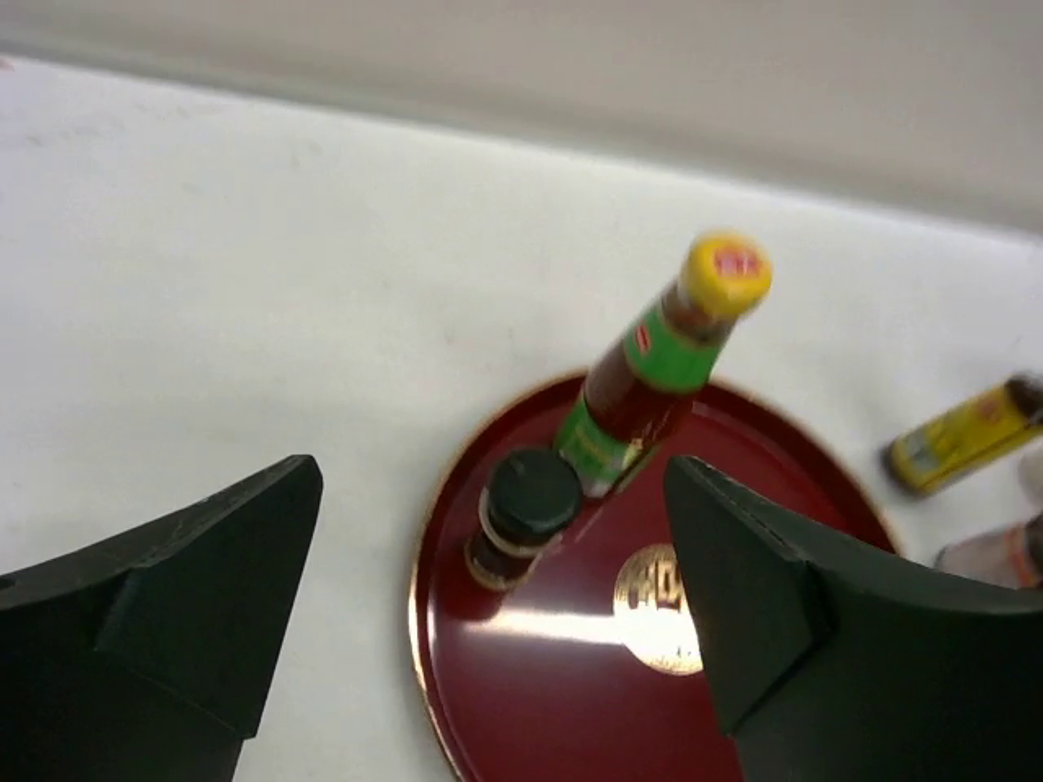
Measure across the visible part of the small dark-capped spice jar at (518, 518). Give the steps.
Actual size ≈ 3.6 cm
Edges: (484, 490), (548, 544)
Apparent size = √((548 - 484)² + (544 - 490)²) = 84 px
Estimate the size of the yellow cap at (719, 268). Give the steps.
Actual size ≈ 3.1 cm
Edges: (694, 246), (758, 302)
Apparent size = √((758 - 694)² + (302 - 246)²) = 85 px
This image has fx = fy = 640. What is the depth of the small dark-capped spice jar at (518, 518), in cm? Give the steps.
Depth = focal length × actual size / apparent size = 640 × 3.6 / 84 = 27.4 cm
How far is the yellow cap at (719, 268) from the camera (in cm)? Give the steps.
Depth = focal length × actual size / apparent size = 640 × 3.1 / 85 = 23.3 cm
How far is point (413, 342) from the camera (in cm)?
42.2
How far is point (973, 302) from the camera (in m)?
0.557
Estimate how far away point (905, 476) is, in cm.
43.0
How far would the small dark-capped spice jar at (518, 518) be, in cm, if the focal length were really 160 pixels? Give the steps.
Depth = focal length × actual size / apparent size = 160 × 3.6 / 84 = 6.9 cm
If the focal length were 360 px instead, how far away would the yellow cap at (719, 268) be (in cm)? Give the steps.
Depth = focal length × actual size / apparent size = 360 × 3.1 / 85 = 13.1 cm
